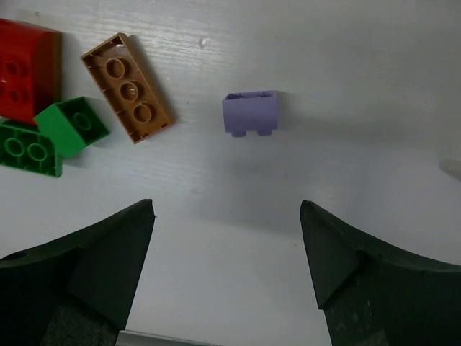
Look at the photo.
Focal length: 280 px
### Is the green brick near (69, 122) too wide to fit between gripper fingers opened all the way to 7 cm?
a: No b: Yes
a

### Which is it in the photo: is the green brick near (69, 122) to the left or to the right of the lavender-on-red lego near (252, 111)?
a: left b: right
a

